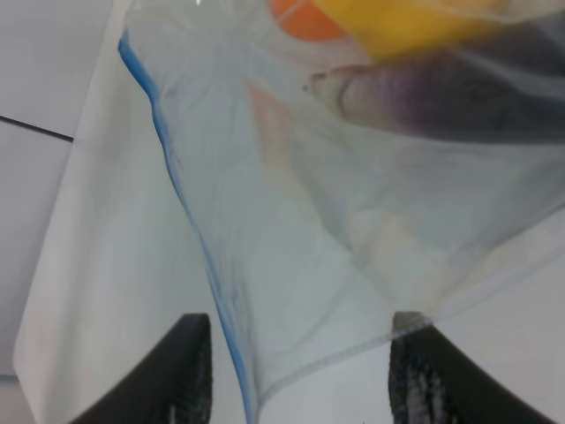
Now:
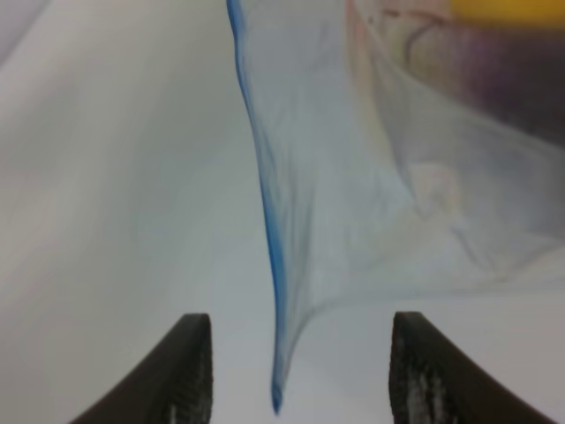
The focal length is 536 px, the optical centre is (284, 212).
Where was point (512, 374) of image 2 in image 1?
[550, 370]
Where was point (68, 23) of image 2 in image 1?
[86, 182]
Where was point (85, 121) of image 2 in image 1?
[123, 263]
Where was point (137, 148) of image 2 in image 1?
[169, 271]
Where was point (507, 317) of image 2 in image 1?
[525, 316]
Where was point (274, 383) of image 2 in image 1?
out of view
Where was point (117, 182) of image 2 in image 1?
[163, 308]
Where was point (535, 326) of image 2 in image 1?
[553, 315]
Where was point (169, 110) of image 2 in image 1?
[184, 228]
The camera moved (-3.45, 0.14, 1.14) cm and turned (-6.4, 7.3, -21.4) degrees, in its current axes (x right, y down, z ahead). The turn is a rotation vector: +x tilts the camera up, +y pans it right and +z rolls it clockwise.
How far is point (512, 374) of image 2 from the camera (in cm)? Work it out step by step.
Match in image 1: (550, 370)
Lens distortion: small
With the camera's turn undone = (550, 370) rotated by (6.4, -7.3, 21.4) degrees = (406, 369)
Parallax in x = 406 − 512 = -106 px
Pixels from centre = 406 − 284 = 122 px
Depth = (focal length × move right − pixels from centre × move ahead) / parallax = (536 × (-3.45) − 122 × 1.14) / (-106) = (-1849.2 − 139.08) / (-106) = -1988.28 / (-106) = 18.8 cm
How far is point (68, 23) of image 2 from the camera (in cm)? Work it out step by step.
Match in image 1: (86, 182)
Lens distortion: small
With the camera's turn undone = (86, 182) rotated by (6.4, -7.3, 21.4) degrees = (39, 30)
Parallax in x = 39 − 68 = -29 px
Pixels from centre = 39 − 284 = -245 px
Depth = (focal length × move right − pixels from centre × move ahead) / parallax = (536 × (-3.45) − (-245) × 1.14) / (-29) = (-1849.2 − (-279.3)) / (-29) = -1569.9 / (-29) = 54.1 cm
